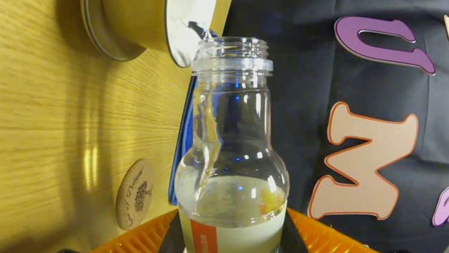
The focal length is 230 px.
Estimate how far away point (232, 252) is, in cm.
9.3
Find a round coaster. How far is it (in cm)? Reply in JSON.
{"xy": [136, 187], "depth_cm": 24.5}
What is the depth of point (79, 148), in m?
0.141
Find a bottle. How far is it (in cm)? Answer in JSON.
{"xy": [230, 184], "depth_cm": 9.5}
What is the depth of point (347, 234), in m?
0.539
